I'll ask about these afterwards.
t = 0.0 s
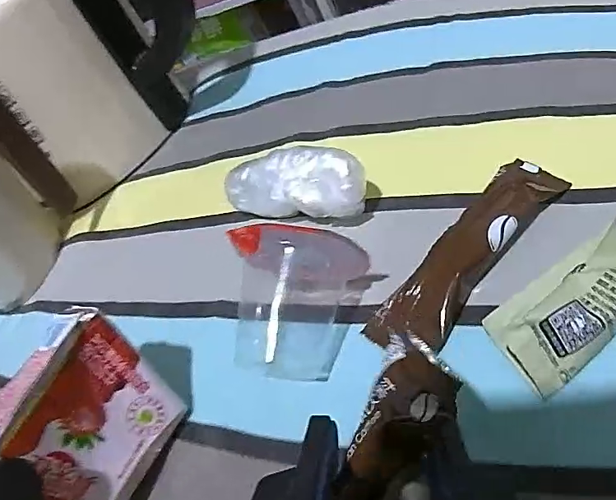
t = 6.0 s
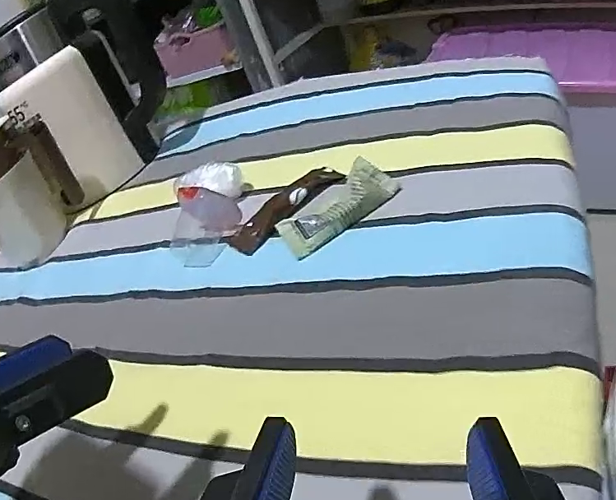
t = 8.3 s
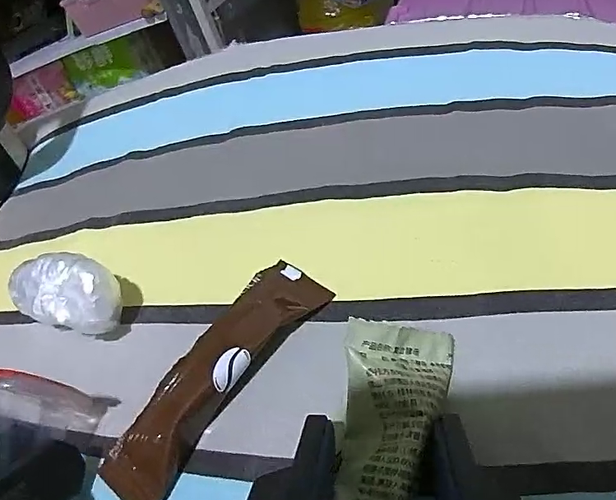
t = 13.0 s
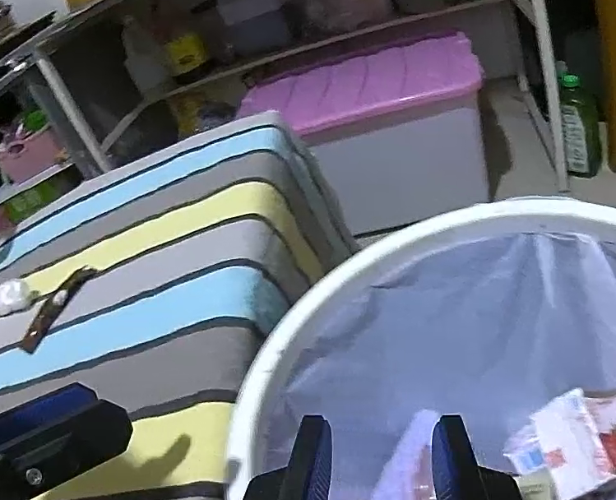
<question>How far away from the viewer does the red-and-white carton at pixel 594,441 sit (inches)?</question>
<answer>~7.8 in.</answer>
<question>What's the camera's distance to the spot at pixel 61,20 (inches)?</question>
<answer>~35.7 in.</answer>
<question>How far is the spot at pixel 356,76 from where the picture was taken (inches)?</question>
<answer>~41.3 in.</answer>
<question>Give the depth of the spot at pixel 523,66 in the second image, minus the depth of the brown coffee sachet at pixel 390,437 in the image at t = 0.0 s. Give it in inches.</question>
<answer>11.6 in.</answer>
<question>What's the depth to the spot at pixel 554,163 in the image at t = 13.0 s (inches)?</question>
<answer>~42.4 in.</answer>
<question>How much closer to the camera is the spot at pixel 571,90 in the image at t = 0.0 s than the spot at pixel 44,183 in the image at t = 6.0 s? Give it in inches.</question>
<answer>9.8 in.</answer>
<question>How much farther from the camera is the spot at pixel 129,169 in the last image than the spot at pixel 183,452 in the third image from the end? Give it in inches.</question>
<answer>12.8 in.</answer>
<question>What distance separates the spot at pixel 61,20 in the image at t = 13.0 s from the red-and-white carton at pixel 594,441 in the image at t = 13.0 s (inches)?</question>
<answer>~44.8 in.</answer>
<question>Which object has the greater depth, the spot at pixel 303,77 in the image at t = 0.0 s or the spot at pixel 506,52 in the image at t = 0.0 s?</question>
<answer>The spot at pixel 303,77 in the image at t = 0.0 s.</answer>
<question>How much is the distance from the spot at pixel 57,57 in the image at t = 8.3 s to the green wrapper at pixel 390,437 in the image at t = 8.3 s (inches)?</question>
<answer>~45.9 in.</answer>
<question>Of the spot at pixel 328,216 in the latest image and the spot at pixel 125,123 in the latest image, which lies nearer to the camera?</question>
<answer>The spot at pixel 328,216 in the latest image.</answer>
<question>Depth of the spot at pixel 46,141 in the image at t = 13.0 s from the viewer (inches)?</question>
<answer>~43.2 in.</answer>
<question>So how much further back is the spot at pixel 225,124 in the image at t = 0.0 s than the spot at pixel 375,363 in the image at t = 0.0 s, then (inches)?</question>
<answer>~6.2 in.</answer>
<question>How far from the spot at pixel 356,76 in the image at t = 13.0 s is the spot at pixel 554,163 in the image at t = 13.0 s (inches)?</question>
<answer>~19.7 in.</answer>
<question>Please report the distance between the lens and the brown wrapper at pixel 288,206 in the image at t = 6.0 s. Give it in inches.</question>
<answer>~13.4 in.</answer>
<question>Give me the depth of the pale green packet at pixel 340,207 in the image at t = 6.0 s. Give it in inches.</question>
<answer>~12.0 in.</answer>
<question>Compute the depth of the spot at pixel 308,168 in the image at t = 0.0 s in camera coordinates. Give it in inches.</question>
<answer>~7.8 in.</answer>
